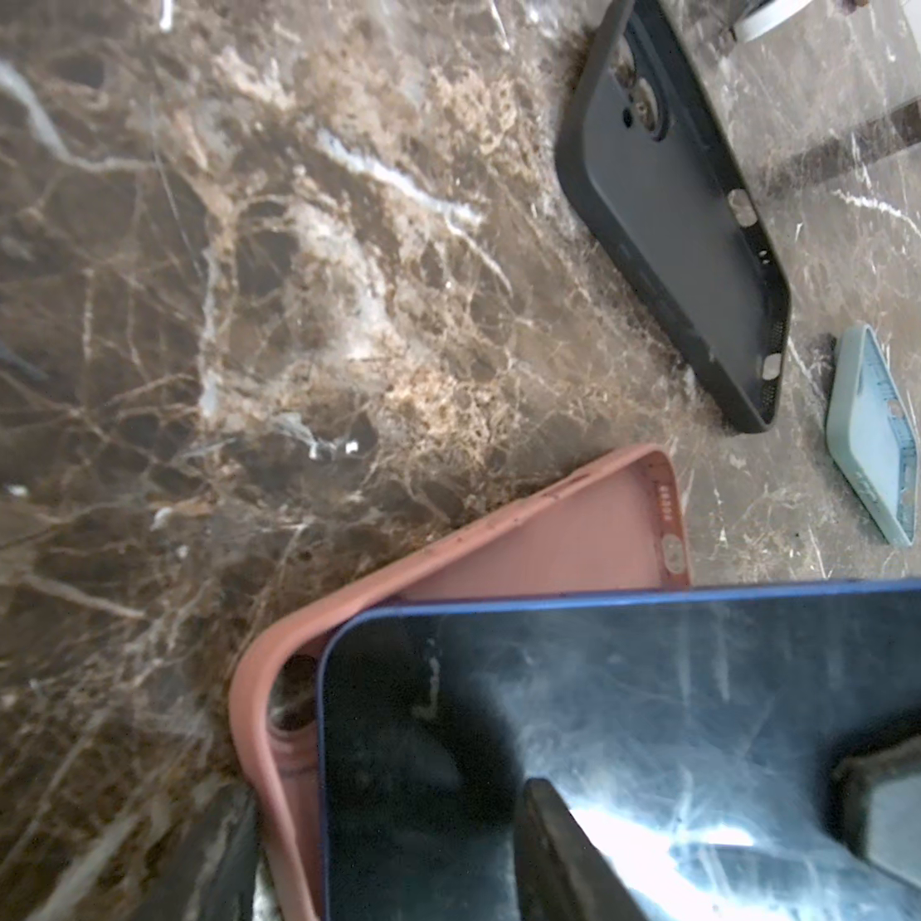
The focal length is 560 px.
| the phone seen at 670,689 left-right relation to gripper | right |
| TCP correction for the black case seen at 679,225 (centimeters) | right: 10.8, up: 7.9 |
| the phone seen at 670,689 up/down from approach axis (gripper frame) (centimeters) | up: 1.2 |
| the pale mint case seen at 869,432 distance from fingertips (centimeters) | 39.5 |
